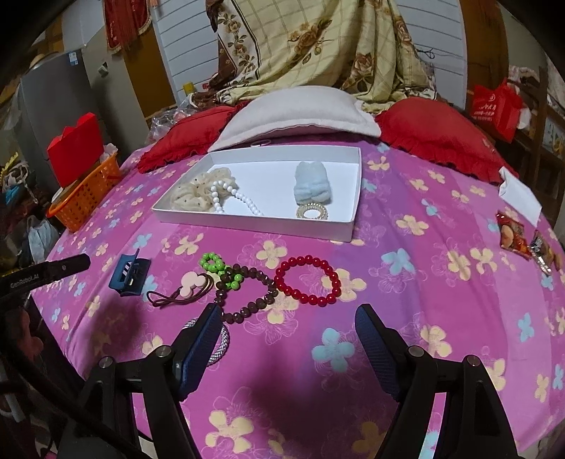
Query: What is the true 3D distance from pixel column 275, row 215 to pixel column 413, row 89? I need it in centimetres.
Result: 100.4 cm
Query: Need depth of pixel column 102, row 276 from the camera. I need it in centimetres.
Result: It's 28.8 cm away.
Query: Estimate the distance between the camera and pixel column 275, row 215. I need it in centimetres.
Result: Maybe 30.3 cm.
